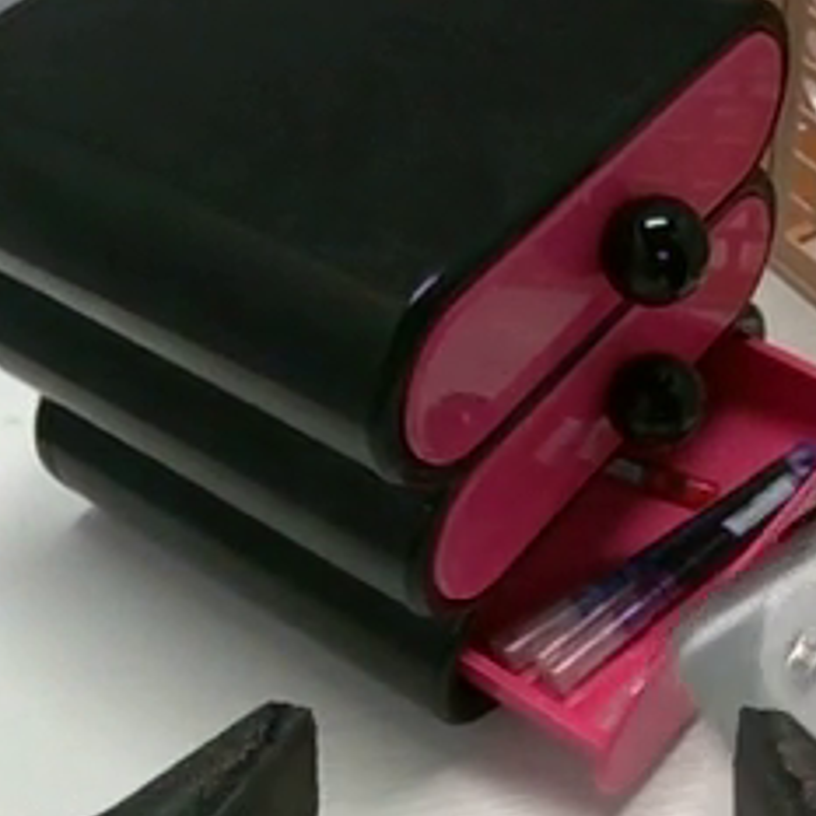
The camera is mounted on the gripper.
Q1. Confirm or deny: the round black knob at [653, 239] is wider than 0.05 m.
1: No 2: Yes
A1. 1

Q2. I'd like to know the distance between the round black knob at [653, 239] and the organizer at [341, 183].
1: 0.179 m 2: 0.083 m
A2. 2

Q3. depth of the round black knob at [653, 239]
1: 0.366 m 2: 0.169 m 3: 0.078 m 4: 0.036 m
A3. 1

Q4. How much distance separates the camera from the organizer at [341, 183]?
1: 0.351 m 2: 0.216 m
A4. 1

